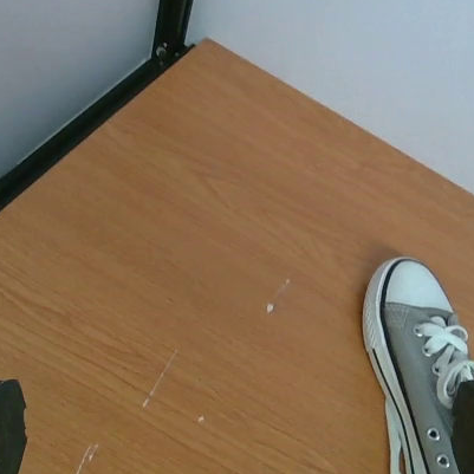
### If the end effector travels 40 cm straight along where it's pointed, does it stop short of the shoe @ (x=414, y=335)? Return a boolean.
false

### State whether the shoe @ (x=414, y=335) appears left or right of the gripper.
right

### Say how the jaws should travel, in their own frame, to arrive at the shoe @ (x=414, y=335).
13.8 cm right, then 14.7 cm down, then 22.7 cm forward

